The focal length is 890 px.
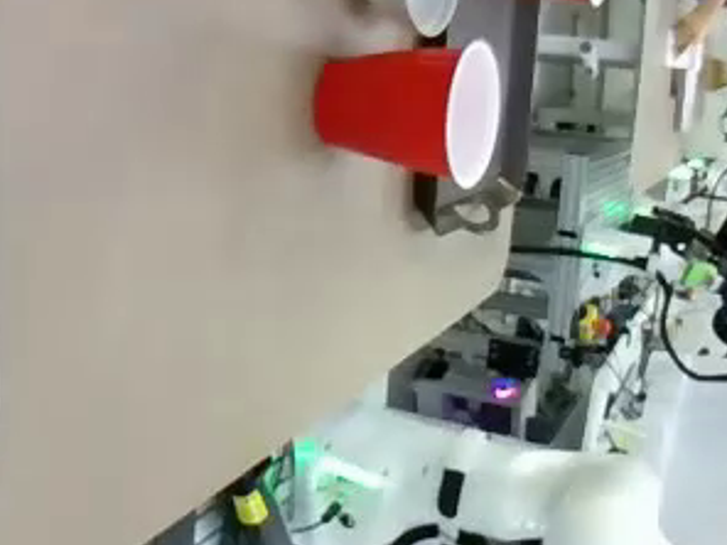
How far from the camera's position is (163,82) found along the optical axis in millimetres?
531

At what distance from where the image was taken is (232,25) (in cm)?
58.9

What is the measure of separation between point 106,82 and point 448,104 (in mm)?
253

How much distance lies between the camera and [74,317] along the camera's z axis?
49.7cm

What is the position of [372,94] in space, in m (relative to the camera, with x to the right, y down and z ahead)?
(0.007, -0.135, 0.666)

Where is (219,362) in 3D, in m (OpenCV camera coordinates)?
(-0.111, 0.069, 0.681)

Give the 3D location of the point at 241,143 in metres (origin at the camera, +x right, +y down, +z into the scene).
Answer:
(-0.088, -0.095, 0.641)

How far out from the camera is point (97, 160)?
486mm

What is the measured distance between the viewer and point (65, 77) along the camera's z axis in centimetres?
44.1

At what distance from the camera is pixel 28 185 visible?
0.431m

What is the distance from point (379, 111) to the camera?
65.9cm

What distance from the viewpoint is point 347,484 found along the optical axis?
1.441 m

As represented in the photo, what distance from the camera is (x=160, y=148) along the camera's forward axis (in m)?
0.546
